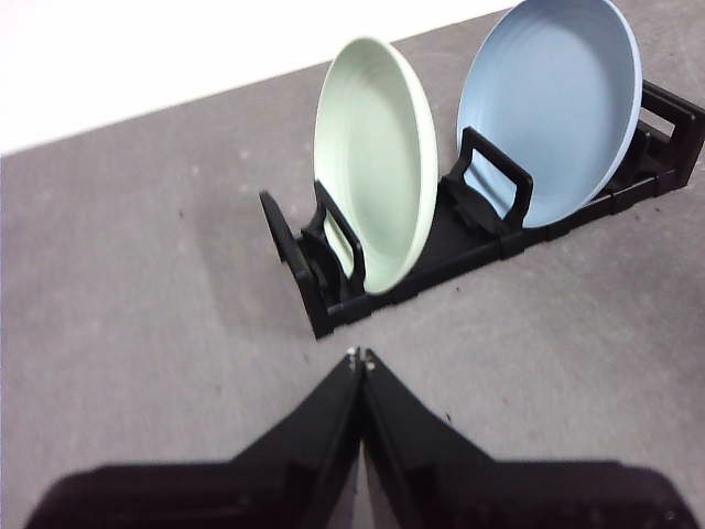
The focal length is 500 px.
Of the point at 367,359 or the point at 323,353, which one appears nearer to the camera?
the point at 367,359

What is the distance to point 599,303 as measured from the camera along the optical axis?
1.365 feet

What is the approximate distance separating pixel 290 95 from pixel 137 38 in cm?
21.7

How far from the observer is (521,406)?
36.2cm

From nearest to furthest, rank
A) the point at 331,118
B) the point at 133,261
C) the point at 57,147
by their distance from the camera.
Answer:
the point at 331,118
the point at 133,261
the point at 57,147

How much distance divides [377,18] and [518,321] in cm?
58.9

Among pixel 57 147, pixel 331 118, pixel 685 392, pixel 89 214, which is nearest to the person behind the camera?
pixel 685 392

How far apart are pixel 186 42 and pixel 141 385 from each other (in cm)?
51.7

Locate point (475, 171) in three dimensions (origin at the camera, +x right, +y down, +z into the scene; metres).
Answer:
(0.118, -0.097, 0.517)

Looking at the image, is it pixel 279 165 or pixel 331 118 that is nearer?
pixel 331 118

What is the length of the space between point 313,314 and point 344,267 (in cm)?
6.5

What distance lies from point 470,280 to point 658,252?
6.54 inches

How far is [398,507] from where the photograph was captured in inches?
3.10

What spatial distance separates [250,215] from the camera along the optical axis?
55.4 centimetres

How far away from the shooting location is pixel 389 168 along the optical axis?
1.346 feet

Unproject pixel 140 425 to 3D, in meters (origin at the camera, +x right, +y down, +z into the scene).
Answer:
(-0.170, 0.124, 0.388)

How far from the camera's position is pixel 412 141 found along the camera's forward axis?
1.216 feet

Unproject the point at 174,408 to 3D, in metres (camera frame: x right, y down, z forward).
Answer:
(-0.146, 0.113, 0.395)

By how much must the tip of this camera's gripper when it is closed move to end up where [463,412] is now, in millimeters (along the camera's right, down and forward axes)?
(75, 81, 232)

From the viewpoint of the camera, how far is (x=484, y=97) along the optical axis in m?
0.507

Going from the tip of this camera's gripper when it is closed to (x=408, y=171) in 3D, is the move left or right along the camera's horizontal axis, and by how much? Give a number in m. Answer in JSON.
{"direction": "right", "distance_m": 0.036}

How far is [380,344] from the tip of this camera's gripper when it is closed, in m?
0.286

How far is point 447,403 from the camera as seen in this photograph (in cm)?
37.0

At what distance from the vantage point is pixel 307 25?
761 mm

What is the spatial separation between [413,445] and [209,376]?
36.1 centimetres

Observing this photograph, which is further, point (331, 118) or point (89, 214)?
point (89, 214)

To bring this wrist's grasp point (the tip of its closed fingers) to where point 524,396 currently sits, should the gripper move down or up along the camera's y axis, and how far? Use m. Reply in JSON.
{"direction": "down", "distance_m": 0.069}
